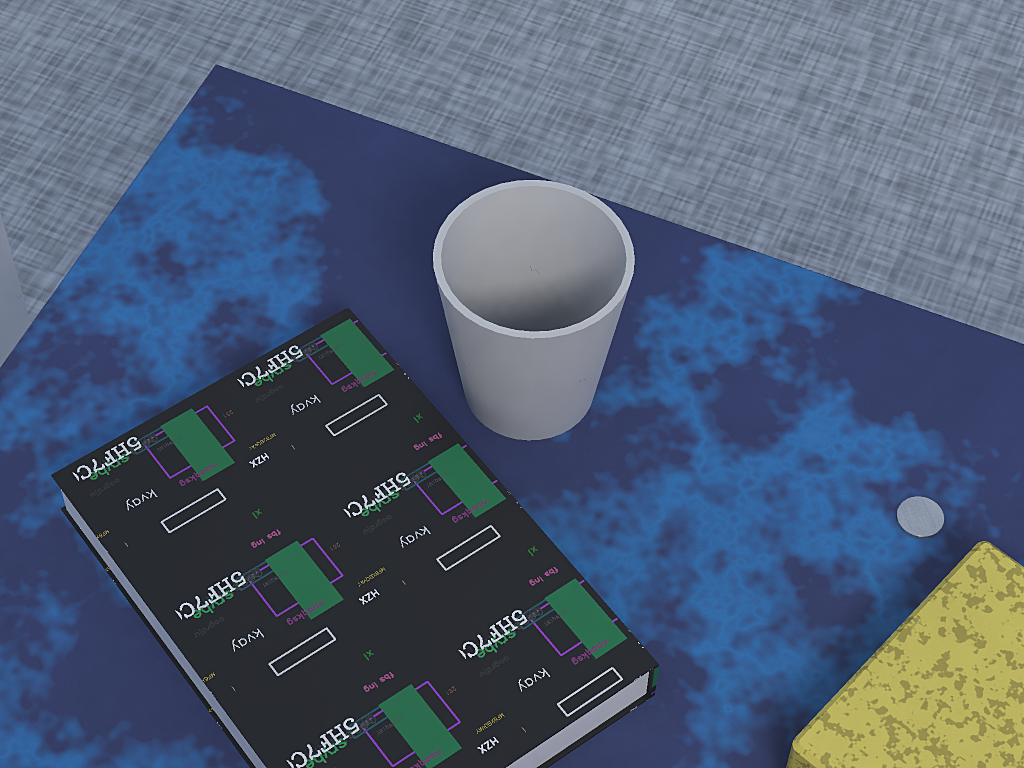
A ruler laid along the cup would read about 9.9 cm.
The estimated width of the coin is 1.8 cm.
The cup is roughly 6.7 cm across.
